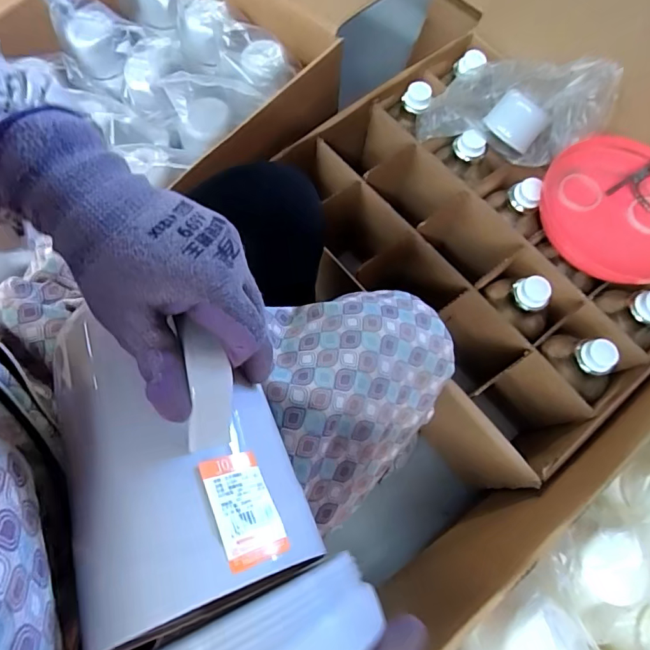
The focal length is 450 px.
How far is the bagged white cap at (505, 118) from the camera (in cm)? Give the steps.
Opposite edges: (418, 116), (611, 113)
Actual size ≈ 29.3 cm
Apparent size = √((611 - 418)² + (116 - 113)²) = 193 px
Distance = focal length × actual size / apparent size = 450 × 29.3 / 193 = 68.3 cm
